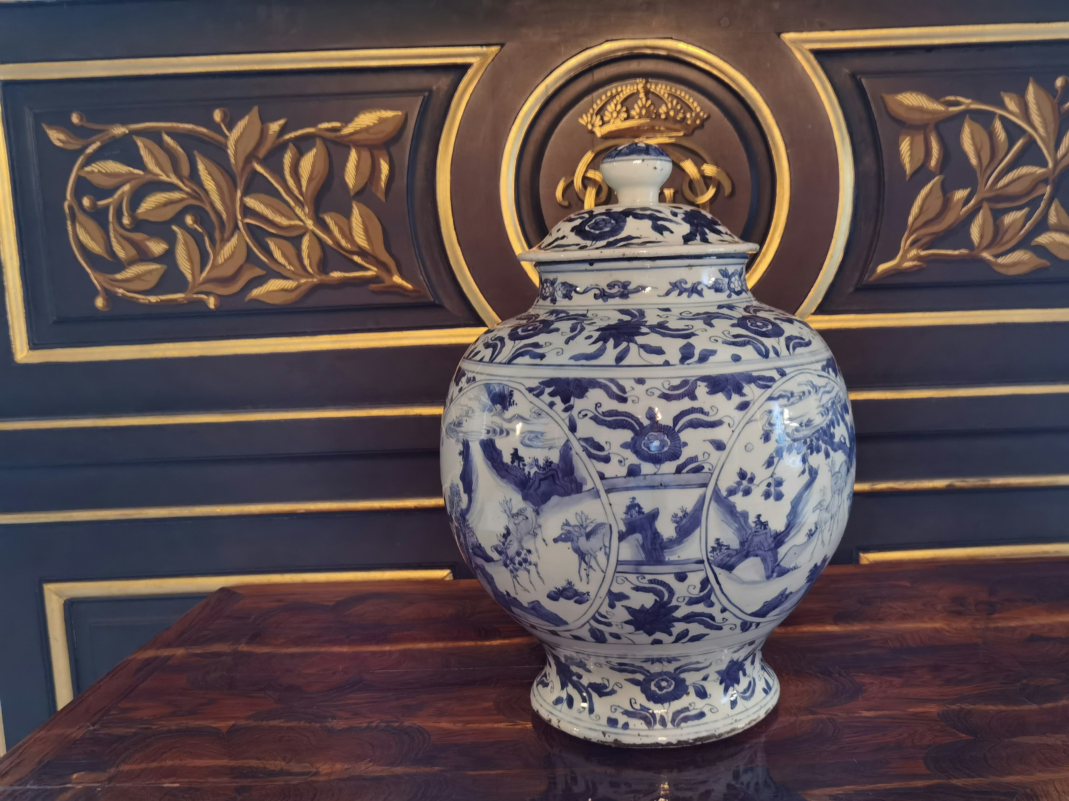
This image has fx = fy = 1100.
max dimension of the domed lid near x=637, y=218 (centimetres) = 17.6
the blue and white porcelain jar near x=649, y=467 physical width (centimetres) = 28.9
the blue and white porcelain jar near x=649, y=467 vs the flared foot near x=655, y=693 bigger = blue and white porcelain jar
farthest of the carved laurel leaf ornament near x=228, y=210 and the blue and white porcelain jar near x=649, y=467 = carved laurel leaf ornament
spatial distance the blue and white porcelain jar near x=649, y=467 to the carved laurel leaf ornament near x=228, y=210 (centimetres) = 61.0
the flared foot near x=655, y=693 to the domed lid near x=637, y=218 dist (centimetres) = 35.6
